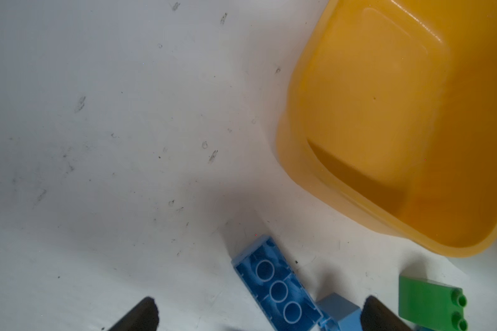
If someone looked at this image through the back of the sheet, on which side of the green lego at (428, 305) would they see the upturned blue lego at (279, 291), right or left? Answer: Right.
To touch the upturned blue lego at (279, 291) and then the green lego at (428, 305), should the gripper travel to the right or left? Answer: Right.
